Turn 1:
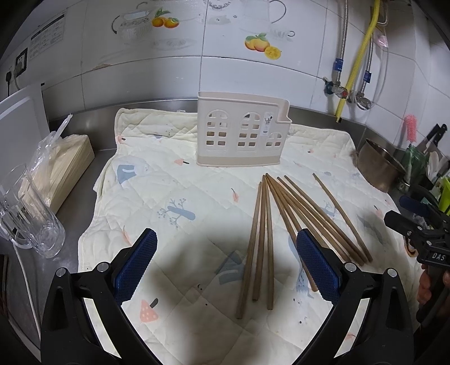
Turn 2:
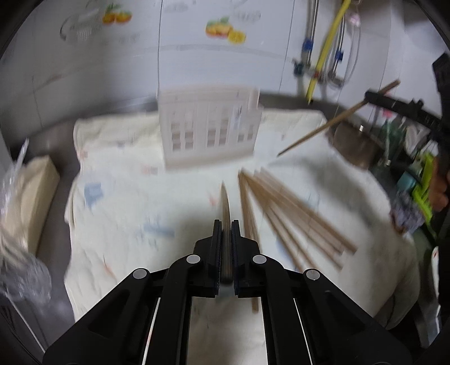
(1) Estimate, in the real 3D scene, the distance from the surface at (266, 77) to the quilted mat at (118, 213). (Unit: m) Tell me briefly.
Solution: About 0.460 metres.
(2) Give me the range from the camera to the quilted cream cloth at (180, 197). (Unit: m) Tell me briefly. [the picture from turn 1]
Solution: Depth: 0.278 metres.
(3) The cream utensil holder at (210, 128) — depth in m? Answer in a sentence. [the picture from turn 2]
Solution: I'd estimate 0.279 metres.
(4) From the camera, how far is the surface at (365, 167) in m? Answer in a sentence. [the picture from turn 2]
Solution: The camera is 0.385 metres from the surface at (365, 167).
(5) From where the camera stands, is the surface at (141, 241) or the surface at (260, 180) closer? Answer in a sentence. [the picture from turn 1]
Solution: The closer one is the surface at (141, 241).
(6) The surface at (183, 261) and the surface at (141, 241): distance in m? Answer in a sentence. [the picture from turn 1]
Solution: I get 0.124 metres.
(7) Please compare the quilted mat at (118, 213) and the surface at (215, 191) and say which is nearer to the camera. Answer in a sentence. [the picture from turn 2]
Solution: The quilted mat at (118, 213) is closer.
